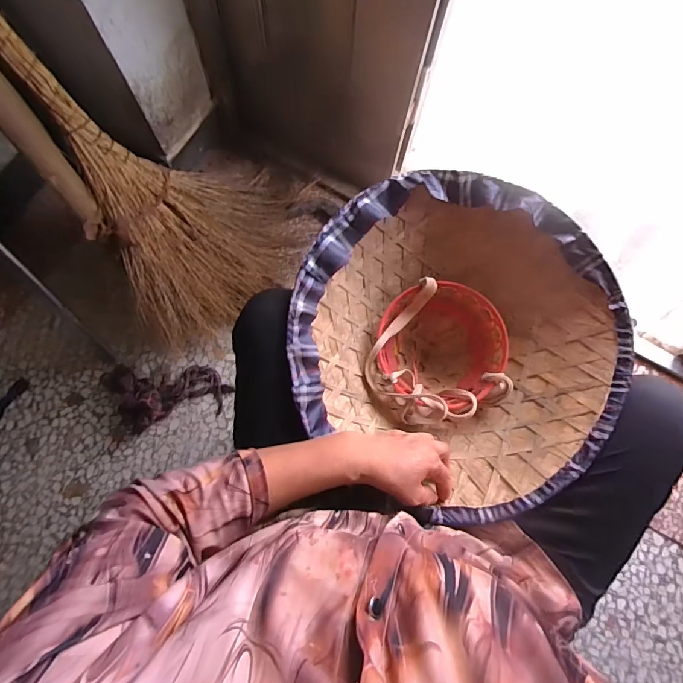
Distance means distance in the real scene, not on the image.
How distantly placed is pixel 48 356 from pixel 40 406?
0.110 meters

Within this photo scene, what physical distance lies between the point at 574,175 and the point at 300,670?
6.900ft

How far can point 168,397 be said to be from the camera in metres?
0.864

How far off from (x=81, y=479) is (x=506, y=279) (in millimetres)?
899

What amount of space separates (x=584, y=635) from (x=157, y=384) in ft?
3.359

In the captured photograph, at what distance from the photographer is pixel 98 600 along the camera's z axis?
0.824 ft

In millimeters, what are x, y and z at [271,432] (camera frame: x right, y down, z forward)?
(-96, 126, 554)

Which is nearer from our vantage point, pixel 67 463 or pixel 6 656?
pixel 6 656

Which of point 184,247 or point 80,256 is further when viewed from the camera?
point 80,256

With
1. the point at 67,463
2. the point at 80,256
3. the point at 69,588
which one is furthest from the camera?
the point at 80,256

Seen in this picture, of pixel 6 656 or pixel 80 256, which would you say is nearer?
pixel 6 656

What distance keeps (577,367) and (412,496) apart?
0.931 feet

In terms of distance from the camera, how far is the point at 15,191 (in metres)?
1.007

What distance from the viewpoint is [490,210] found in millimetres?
542

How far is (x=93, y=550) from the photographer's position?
290mm

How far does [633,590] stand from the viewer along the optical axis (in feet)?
2.722

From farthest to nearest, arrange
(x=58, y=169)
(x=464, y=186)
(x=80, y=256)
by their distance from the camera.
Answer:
(x=80, y=256)
(x=58, y=169)
(x=464, y=186)

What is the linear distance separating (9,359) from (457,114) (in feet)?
6.066

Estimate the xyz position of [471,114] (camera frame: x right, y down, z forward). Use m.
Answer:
(0.572, -0.999, 1.766)

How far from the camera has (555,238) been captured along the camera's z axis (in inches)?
20.63

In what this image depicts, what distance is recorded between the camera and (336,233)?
51.8cm

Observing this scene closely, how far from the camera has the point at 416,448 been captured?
1.413ft

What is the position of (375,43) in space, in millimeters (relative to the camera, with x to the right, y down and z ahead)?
(58, -510, 689)
